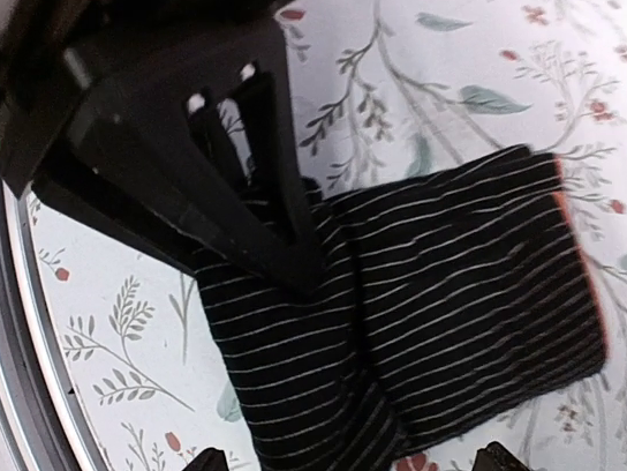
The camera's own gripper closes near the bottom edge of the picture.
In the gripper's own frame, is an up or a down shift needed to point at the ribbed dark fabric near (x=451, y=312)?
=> The gripper should go up.
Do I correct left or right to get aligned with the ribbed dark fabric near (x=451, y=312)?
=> right
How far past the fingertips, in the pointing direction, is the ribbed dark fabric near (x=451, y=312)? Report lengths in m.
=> Around 0.043 m forward.
